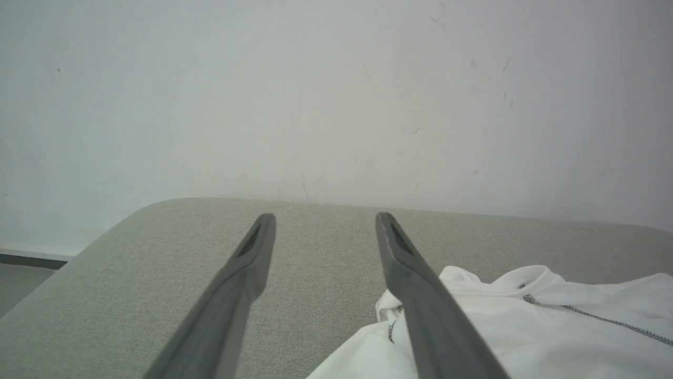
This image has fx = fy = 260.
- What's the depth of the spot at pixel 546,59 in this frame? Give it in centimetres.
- 47.7 centimetres
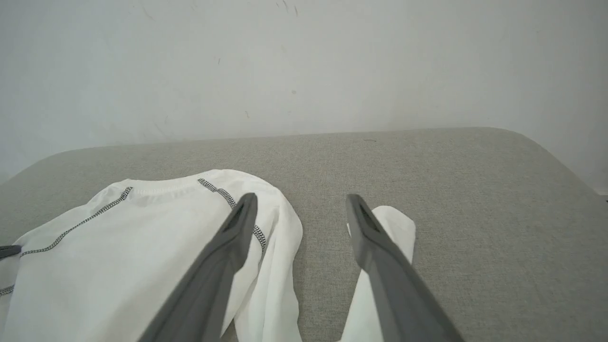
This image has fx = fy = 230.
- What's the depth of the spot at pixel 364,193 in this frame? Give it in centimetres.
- 29.9 centimetres
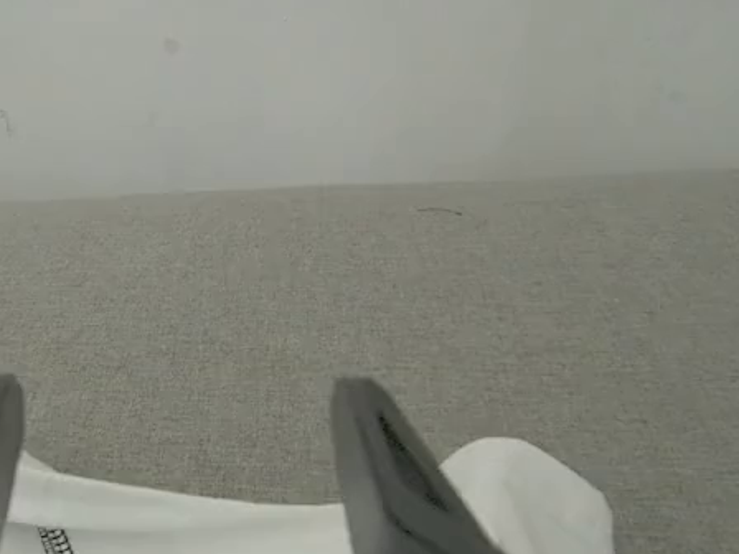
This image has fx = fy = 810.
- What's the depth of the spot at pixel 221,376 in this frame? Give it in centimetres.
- 30.0 centimetres
